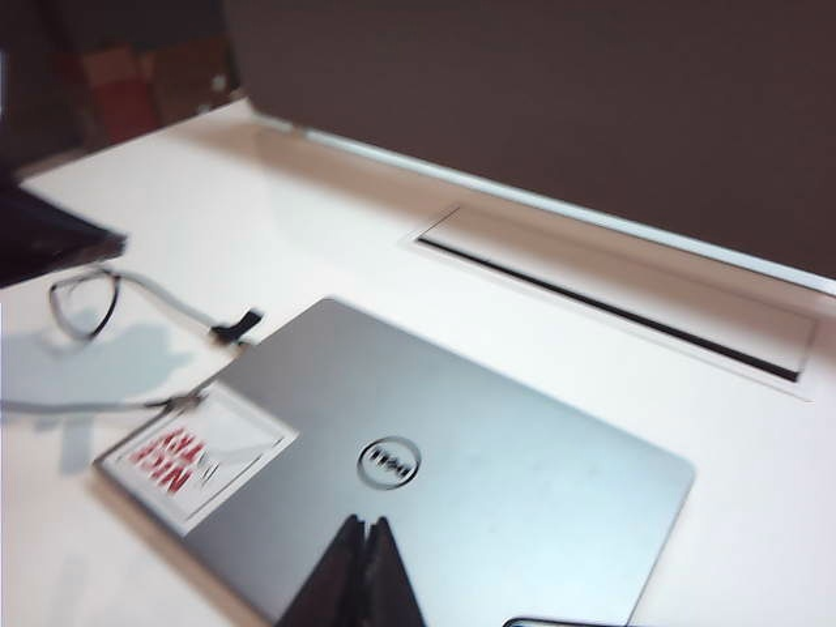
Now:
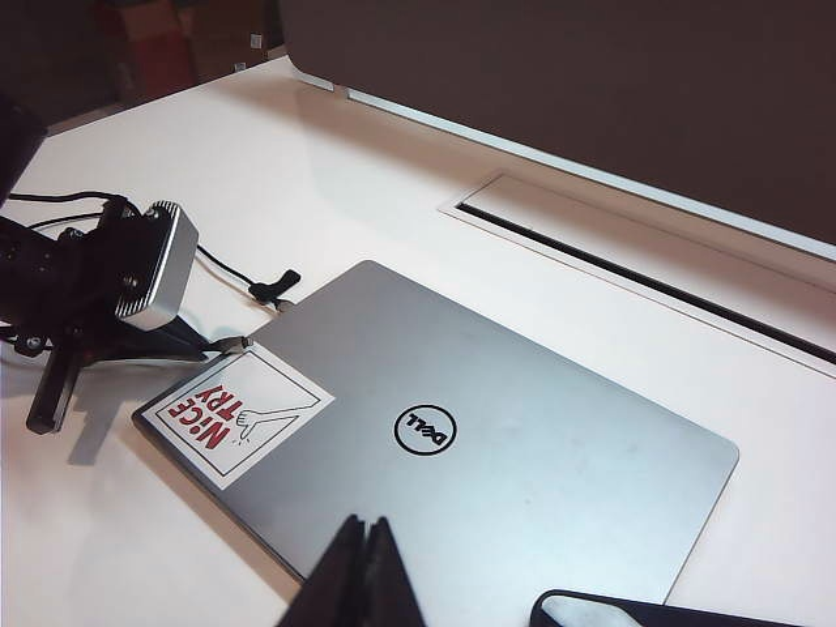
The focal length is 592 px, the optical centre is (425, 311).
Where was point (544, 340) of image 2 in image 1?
[504, 367]
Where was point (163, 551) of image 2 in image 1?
[126, 601]
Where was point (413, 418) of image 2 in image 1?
[377, 451]
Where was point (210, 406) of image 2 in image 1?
[172, 450]
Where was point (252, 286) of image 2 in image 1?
[212, 329]
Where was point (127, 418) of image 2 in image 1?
[87, 466]
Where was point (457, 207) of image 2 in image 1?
[416, 240]
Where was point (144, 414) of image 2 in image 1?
[104, 461]
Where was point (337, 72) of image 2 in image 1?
[296, 113]
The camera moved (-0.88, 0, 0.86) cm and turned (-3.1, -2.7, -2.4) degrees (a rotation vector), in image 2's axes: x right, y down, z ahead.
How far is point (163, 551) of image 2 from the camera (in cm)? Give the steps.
Match in image 1: (126, 601)
Lens distortion: small
Without the rotation = (126, 601) rotated by (3.1, 2.7, 2.4) degrees = (156, 545)
Disparity in x = 156 - 163 = -7 px, too small to triangulate
Depth by eye: about 34.3 cm
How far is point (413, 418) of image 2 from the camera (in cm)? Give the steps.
Match in image 1: (377, 451)
Lens distortion: small
Without the rotation = (377, 451) rotated by (3.1, 2.7, 2.4) degrees = (400, 416)
Disparity in x = 400 - 413 = -13 px
Pixels from centre = 400 - 425 = -25 px
Depth = (focal length * move right - pixels from centre * move ahead) / disparity = (592 * (-0.88) - (-25) * 0.86) / (-13) = (-520.96 - (-21.5)) / (-13) = -499.46 / (-13) = 38.4 cm
